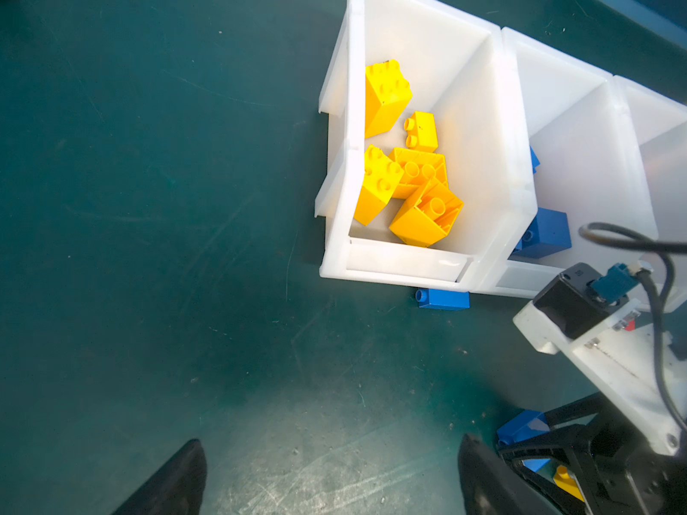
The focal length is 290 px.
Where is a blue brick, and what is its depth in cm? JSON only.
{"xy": [434, 299], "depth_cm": 22.5}
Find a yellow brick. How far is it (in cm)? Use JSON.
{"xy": [388, 86], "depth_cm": 21.7}
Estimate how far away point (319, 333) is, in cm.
20.9
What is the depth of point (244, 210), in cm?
21.1
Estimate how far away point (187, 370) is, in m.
0.18
